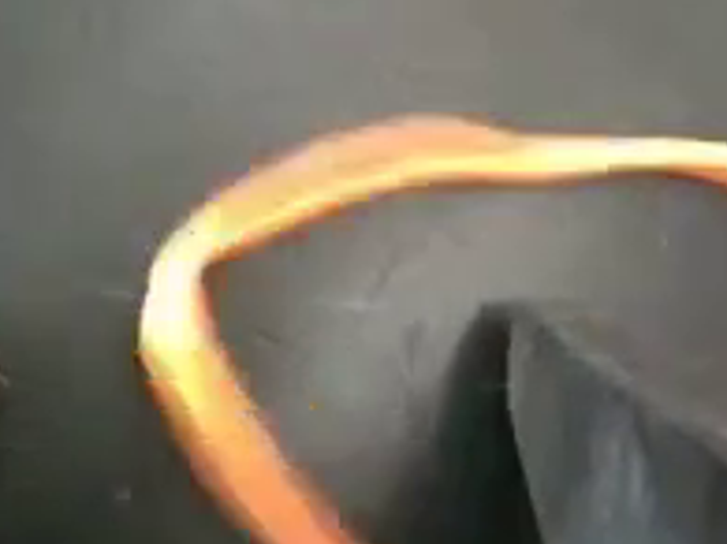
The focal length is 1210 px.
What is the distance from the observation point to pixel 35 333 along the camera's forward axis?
0.106m

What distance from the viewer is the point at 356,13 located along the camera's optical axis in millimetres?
116

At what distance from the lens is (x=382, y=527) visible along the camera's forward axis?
0.111 m

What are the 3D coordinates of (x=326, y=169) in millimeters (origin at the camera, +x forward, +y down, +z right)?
(113, -10, -4)

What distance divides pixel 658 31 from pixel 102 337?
0.199ft

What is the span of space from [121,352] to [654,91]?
0.056 metres

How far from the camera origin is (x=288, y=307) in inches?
4.38

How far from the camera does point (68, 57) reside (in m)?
0.110

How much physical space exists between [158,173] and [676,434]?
0.050 m

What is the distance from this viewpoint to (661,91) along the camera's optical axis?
12.0 cm

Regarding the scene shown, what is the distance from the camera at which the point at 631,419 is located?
0.296ft

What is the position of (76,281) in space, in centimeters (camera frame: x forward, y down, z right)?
(10.8, 0.1, -2.6)

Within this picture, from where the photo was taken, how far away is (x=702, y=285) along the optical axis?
119 mm
